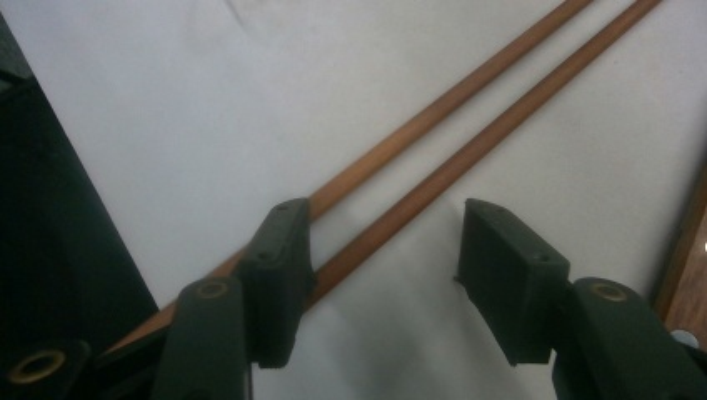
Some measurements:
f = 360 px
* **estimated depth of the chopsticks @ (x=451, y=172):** 0.113 m
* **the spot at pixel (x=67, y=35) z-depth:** 0.124 m
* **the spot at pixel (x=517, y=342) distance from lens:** 0.067 m
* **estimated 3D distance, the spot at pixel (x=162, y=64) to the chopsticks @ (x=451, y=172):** 0.102 m
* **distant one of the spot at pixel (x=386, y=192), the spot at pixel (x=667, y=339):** The spot at pixel (x=386, y=192)
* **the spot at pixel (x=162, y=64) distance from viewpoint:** 0.122 m
